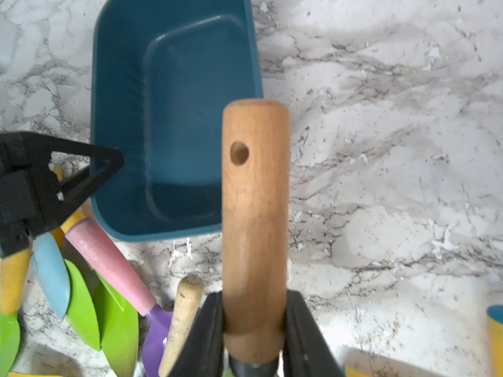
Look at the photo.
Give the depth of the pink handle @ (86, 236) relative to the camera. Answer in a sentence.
Measured from the camera, the pink handle @ (86, 236) is 21.1 cm away.
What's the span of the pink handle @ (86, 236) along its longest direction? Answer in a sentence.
Lengthwise, the pink handle @ (86, 236) comes in at around 9.9 cm.
